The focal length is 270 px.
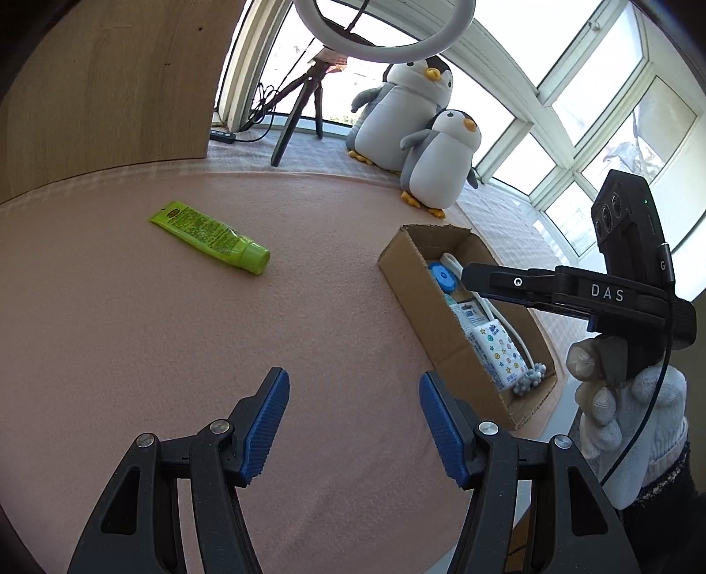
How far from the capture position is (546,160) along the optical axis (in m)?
1.002

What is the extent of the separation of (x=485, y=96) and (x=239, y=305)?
0.866 metres

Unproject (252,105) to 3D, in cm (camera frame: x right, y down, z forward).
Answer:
(-18.1, -34.9, 36.7)

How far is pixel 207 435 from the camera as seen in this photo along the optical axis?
0.070m

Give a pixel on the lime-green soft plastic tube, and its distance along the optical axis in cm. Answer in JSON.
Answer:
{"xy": [210, 235], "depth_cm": 24.4}

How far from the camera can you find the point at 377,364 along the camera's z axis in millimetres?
260

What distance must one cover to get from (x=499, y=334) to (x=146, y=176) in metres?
0.487

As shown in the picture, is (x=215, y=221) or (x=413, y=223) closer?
(x=215, y=221)

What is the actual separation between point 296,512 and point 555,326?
646 millimetres

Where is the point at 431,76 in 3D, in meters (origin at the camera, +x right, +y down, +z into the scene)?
(0.144, -0.420, 0.362)

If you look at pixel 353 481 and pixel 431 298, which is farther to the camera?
pixel 431 298

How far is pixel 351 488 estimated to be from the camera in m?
0.181

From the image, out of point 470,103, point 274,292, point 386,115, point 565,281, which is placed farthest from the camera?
point 470,103

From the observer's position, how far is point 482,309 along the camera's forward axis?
37.4 centimetres

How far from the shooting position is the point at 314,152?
456 mm

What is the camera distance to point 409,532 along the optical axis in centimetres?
17.1

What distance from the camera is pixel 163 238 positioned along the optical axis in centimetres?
22.9

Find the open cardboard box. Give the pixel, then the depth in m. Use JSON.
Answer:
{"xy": [408, 289], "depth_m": 0.299}

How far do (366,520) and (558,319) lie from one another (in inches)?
25.83
